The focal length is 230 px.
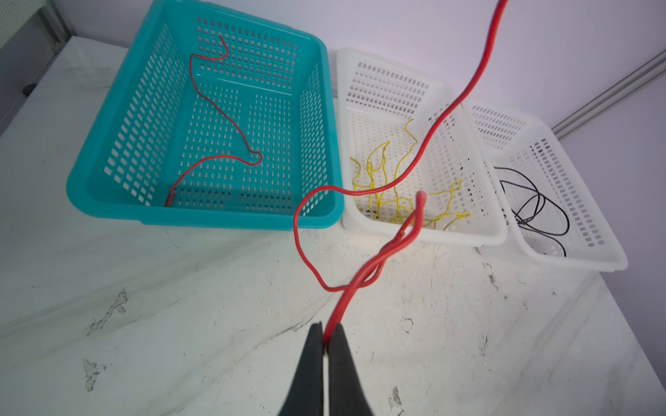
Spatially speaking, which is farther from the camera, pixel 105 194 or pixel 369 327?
pixel 369 327

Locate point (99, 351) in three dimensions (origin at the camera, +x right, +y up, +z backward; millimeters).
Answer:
(-233, -141, -240)

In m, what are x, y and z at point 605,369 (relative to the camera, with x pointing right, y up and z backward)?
(0.510, -0.281, -0.428)

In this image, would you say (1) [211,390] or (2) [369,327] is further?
(2) [369,327]

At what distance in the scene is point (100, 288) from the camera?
262 mm

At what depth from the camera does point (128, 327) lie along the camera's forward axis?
255 mm

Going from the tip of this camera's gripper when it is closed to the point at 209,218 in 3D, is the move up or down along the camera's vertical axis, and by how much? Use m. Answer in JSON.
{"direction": "up", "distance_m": 0.038}

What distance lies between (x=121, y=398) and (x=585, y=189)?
2.618 ft

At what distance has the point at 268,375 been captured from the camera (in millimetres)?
273

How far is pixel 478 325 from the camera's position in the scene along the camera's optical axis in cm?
38.7

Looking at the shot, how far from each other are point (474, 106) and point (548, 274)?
0.369 m

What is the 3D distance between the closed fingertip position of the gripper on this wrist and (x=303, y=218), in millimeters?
168

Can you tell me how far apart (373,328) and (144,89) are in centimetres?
42.3

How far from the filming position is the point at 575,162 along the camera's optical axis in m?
0.668

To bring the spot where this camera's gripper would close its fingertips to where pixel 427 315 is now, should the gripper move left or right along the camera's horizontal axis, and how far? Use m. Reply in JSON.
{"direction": "right", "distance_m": 0.158}

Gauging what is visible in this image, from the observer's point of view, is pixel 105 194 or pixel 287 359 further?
pixel 287 359

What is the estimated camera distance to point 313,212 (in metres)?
0.326

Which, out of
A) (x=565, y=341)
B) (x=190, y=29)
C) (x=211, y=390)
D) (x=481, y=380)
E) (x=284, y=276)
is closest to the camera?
(x=211, y=390)

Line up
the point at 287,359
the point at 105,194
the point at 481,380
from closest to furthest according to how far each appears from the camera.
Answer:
the point at 105,194, the point at 287,359, the point at 481,380

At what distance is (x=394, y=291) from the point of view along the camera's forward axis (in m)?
0.368

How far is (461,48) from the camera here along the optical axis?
1.573ft

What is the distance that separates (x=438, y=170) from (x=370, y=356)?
342 millimetres

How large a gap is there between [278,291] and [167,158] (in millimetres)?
240

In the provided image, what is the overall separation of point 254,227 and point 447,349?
33.4cm

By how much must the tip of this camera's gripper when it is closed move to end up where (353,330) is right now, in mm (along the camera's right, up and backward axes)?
(37, -111, -229)

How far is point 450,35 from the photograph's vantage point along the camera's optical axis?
1.503ft

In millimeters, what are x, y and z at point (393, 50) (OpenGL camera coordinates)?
(135, 293, -476)
